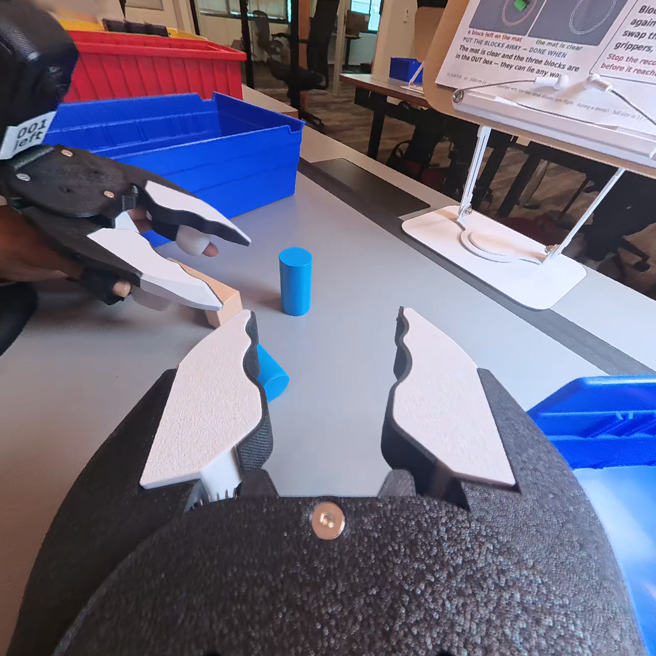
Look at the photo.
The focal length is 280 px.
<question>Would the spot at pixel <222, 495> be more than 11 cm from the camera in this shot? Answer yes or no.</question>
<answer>No</answer>
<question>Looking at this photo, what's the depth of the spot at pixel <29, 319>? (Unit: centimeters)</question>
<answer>24.6 cm</answer>
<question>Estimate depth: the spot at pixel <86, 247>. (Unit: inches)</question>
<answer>7.0 in</answer>
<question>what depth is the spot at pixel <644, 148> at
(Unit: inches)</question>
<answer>8.6 in</answer>
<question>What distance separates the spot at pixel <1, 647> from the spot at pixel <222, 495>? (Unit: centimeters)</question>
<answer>17.1 cm</answer>
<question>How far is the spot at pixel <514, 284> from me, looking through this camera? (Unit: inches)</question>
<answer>13.5 in</answer>
